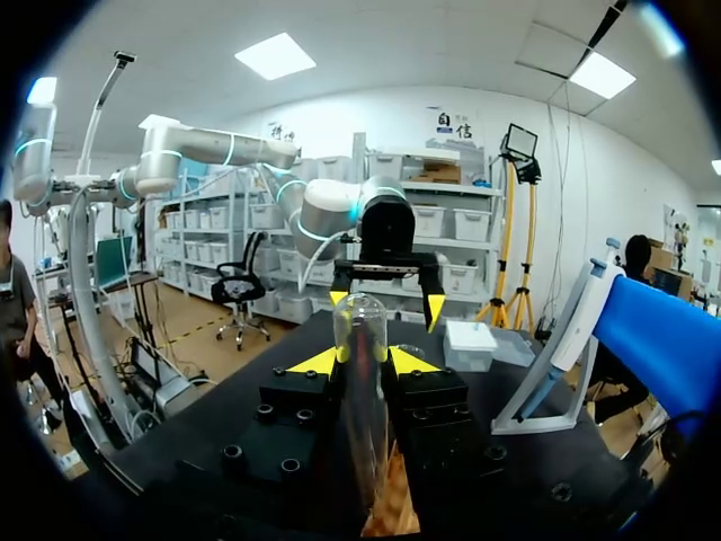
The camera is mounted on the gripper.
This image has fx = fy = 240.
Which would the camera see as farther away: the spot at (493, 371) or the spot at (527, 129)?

the spot at (527, 129)

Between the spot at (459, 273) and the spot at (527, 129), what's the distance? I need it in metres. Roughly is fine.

1.8 m

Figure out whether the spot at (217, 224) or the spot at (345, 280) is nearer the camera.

the spot at (345, 280)

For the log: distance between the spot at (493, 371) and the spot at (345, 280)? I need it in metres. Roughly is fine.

0.4 m

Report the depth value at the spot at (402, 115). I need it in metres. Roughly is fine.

2.1 m

